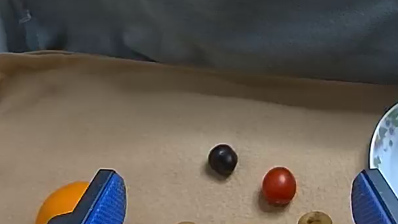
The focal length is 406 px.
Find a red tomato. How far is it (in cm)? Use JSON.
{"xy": [278, 186], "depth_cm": 34.0}
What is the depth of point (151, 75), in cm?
43.7
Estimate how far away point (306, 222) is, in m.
0.320
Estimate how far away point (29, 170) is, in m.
0.352
